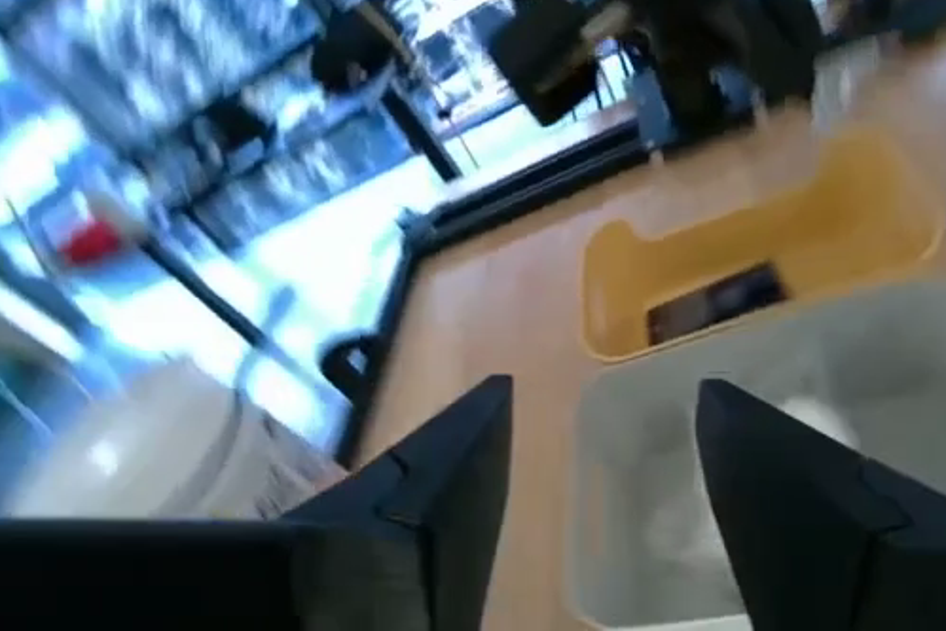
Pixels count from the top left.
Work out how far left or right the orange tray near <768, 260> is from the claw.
5.9 in to the right.

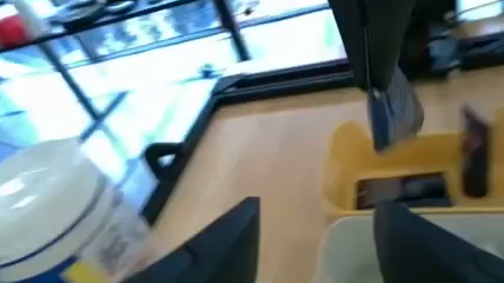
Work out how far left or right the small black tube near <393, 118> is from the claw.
1.4 in to the right.

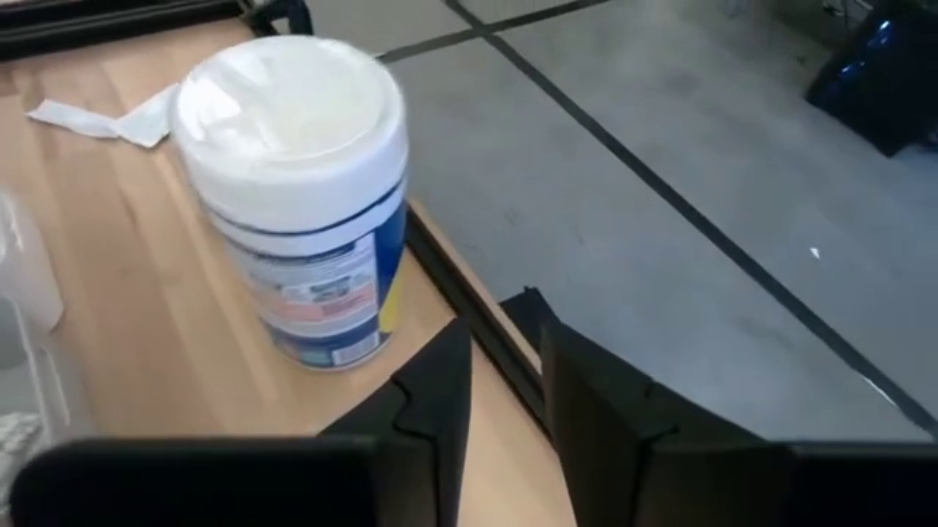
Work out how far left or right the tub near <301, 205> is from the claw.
3.2 in to the left.

